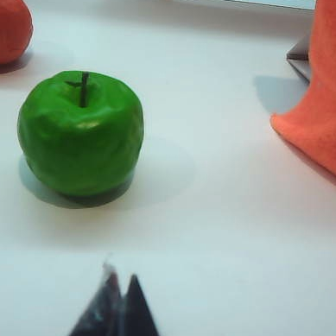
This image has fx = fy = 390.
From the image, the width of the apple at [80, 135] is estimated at 8 cm.
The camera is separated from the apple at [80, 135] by 22 cm.
